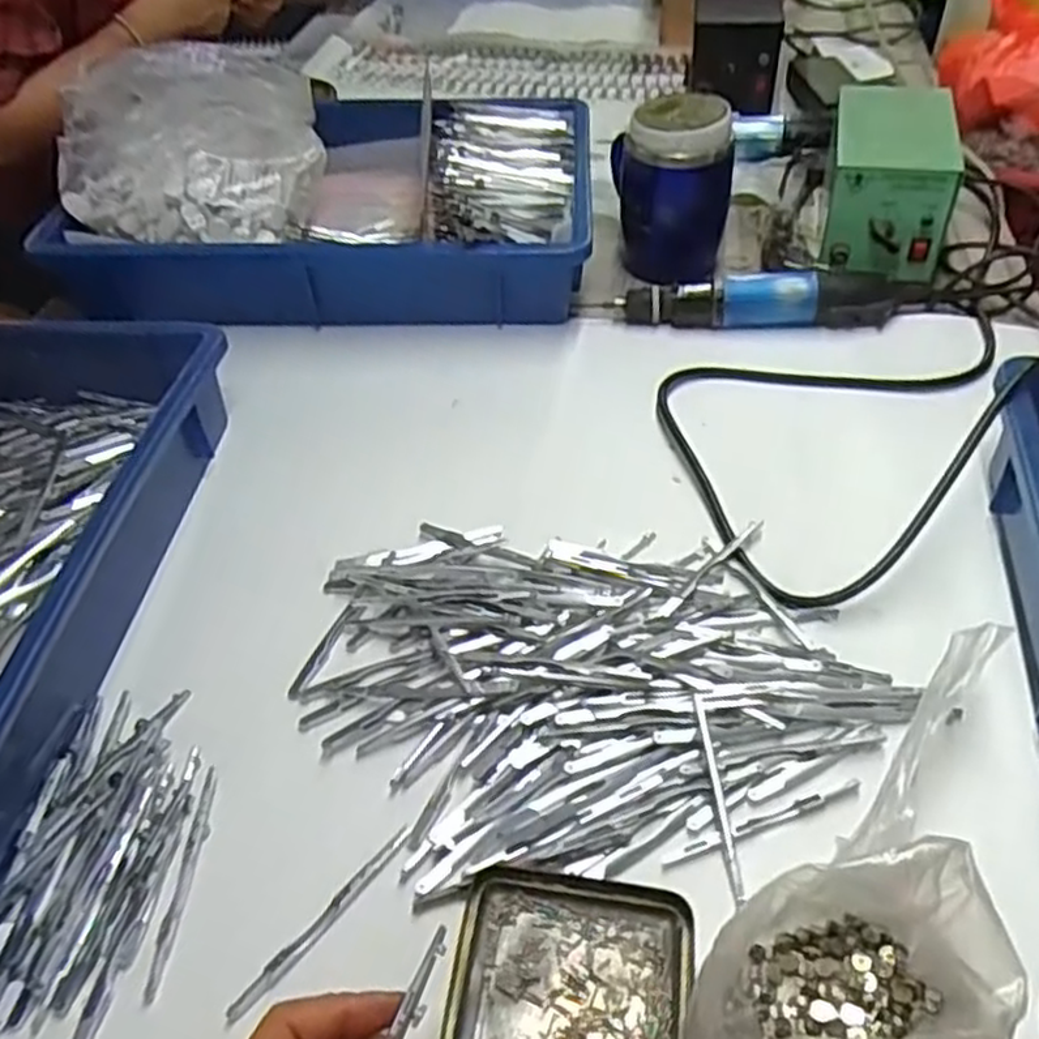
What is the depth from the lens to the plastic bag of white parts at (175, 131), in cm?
71.2
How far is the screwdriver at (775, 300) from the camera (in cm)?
67.9
